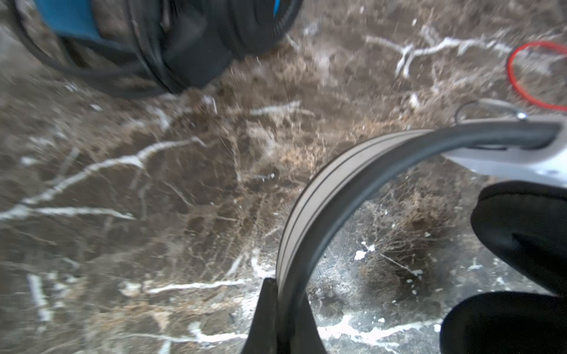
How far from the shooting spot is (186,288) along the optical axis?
0.171 metres

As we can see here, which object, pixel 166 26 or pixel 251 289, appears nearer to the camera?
pixel 166 26

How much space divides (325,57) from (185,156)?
15.7 centimetres

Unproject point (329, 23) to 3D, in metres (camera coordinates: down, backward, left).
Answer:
(-0.139, -0.193, -0.047)

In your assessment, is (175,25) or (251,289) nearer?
(175,25)

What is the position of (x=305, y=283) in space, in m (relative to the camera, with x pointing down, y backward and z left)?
(0.031, -0.062, -0.008)

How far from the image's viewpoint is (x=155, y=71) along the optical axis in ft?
0.423

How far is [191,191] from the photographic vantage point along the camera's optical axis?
176 mm

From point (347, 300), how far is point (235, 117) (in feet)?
0.607

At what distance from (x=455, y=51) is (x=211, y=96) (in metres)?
0.245

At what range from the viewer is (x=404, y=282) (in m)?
0.183

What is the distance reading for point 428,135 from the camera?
63mm

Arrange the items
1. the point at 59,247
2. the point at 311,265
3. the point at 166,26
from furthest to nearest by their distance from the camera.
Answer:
the point at 59,247, the point at 166,26, the point at 311,265

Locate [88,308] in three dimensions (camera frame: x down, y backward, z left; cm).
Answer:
(10.3, -16.5, 16.1)

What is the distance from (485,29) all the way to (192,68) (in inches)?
11.34

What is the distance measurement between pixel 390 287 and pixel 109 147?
27.7cm

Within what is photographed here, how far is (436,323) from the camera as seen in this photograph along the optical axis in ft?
0.599

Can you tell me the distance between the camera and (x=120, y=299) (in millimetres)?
167

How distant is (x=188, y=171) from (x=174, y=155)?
0.019m

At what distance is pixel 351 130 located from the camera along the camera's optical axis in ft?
0.618

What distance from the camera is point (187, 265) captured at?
0.172 metres

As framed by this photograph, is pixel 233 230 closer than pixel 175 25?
No

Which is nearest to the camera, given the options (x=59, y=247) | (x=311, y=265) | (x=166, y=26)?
(x=311, y=265)
